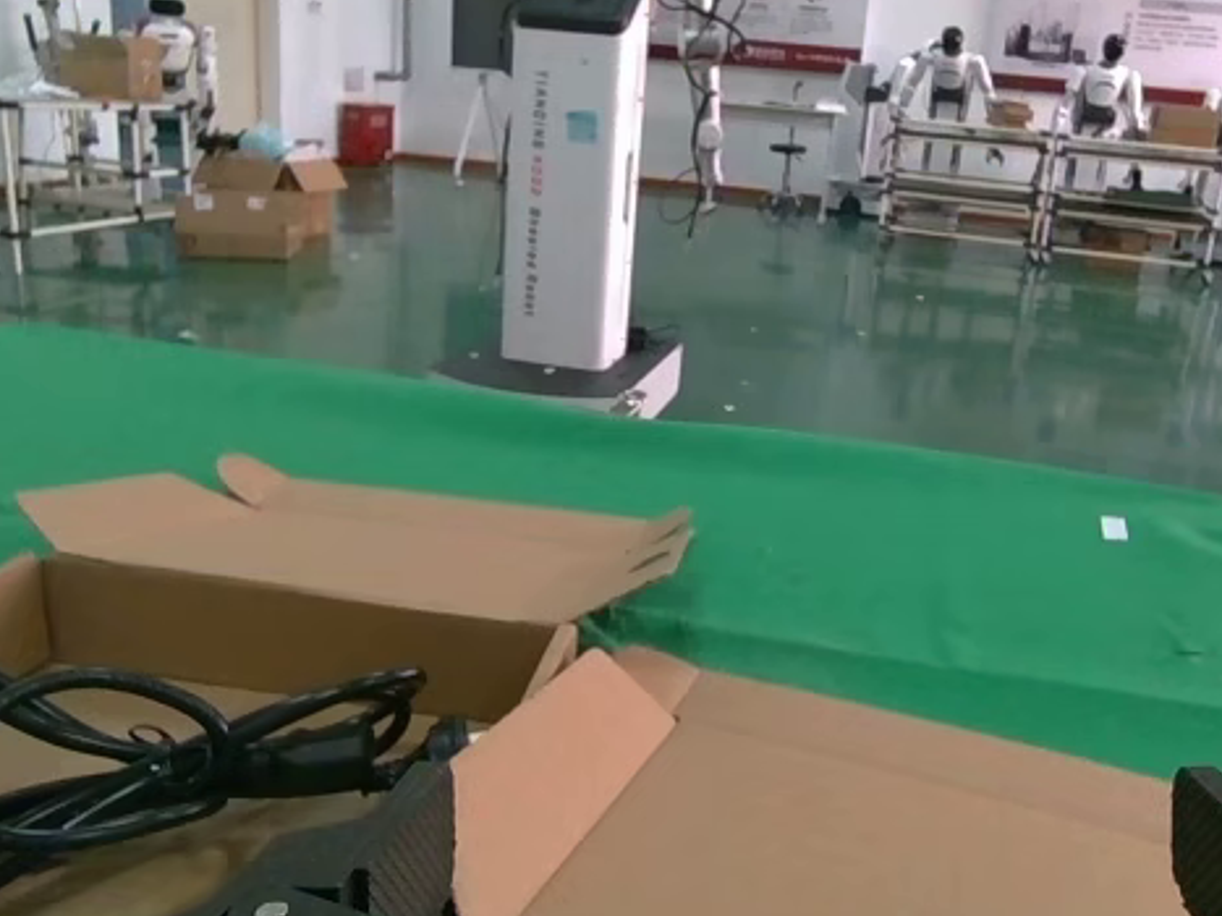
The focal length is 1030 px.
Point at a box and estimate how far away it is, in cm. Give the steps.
Location: (255, 208)
Edges: (179, 205), (333, 210)
Apparent size = √((333 − 179)² + (210 − 205)²) = 154 px
True size ≈ 71.9 cm
Distance = focal length × true size ÷ apparent size = 1030 × 71.9 ÷ 154 = 480.9 cm
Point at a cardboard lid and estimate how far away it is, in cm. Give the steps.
Location: (495, 561)
Edges: (27, 493), (663, 576)
Apparent size = √((663 − 27)² + (576 − 493)²) = 641 px
True size ≈ 32.7 cm
Distance = focal length × true size ÷ apparent size = 1030 × 32.7 ÷ 641 = 52.5 cm
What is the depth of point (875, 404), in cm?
343.6
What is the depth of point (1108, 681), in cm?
51.8
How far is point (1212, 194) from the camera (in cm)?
584.1
